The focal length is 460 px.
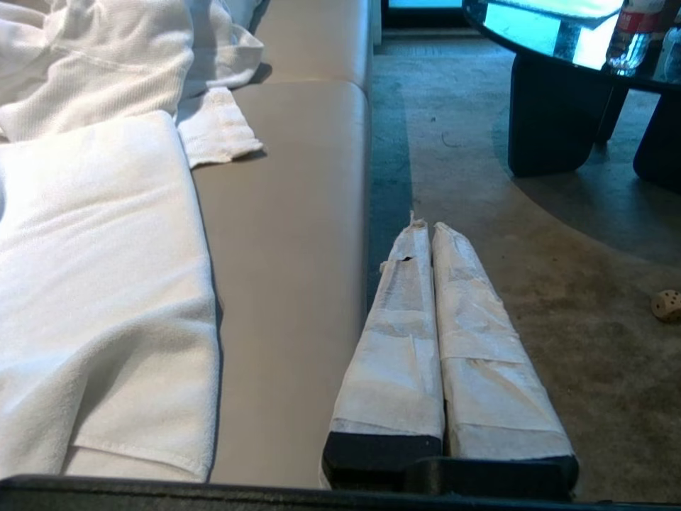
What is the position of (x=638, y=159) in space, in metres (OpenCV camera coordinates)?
(0.867, -0.281, 1.259)

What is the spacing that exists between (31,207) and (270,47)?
0.590 m

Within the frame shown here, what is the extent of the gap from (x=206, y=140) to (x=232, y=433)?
0.416 metres

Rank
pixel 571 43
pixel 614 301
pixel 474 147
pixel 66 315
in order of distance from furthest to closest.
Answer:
pixel 474 147 > pixel 614 301 > pixel 571 43 > pixel 66 315

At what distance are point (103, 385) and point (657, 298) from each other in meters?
1.012

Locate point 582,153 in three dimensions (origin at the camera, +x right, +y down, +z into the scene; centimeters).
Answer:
(69.8, -29.4, 126.7)

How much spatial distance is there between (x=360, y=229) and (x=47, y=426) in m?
0.332

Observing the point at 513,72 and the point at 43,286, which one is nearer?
the point at 43,286

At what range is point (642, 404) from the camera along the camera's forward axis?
789 mm

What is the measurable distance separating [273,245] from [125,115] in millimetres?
335

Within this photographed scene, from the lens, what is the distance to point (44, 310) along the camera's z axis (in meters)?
0.443

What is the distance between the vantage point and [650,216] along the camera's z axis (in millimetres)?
1147

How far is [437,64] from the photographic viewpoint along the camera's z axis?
192.2cm

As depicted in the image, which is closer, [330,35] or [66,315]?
[66,315]

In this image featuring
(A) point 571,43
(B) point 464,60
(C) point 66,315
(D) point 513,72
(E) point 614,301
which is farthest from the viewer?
(B) point 464,60

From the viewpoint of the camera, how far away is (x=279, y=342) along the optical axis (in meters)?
0.414

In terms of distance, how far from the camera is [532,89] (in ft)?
3.624

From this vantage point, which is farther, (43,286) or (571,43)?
(571,43)

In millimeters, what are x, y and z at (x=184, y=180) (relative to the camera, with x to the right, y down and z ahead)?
(-179, -87, 557)

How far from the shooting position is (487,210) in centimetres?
121.1

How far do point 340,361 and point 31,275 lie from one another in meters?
0.319

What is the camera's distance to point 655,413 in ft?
2.539

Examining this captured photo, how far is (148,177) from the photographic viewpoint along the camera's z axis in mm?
564
